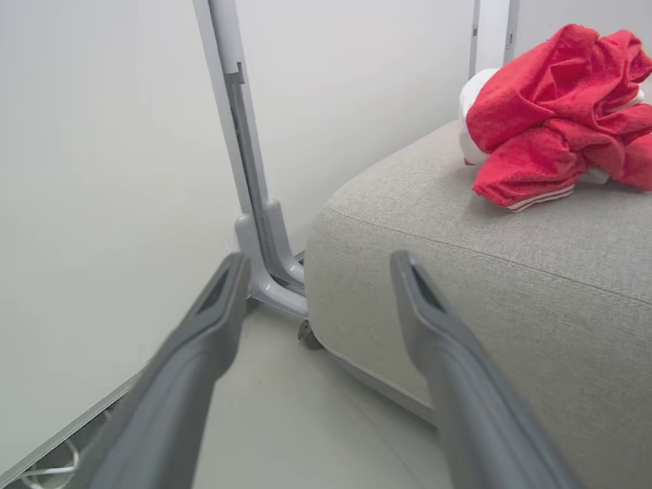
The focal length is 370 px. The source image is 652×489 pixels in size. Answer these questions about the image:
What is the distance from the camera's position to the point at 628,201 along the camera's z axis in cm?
34.2

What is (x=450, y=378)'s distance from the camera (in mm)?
64

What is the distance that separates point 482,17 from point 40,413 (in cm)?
159.9

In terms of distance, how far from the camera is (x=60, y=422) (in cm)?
53.2

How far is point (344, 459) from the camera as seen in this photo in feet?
1.752

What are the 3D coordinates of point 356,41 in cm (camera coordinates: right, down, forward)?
(7.1, -46.4, 82.5)

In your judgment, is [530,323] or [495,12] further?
[495,12]

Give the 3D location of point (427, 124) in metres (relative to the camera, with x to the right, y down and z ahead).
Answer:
(0.340, -0.404, 1.222)

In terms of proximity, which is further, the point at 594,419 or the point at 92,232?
the point at 92,232

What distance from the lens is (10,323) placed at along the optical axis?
0.452 meters

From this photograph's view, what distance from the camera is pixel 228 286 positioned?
0.091m

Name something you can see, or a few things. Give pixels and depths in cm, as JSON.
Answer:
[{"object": "clothing", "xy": [566, 119], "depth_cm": 32.7}, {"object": "seat", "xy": [604, 276], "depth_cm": 29.5}, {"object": "pale panel post", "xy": [248, 165], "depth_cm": 69.0}]

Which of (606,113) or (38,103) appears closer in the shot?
(606,113)

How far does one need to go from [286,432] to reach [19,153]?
521 millimetres

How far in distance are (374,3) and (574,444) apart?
91.1cm

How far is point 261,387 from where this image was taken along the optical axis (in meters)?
0.658

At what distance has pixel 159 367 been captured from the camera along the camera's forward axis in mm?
71

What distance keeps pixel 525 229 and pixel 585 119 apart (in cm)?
10.9
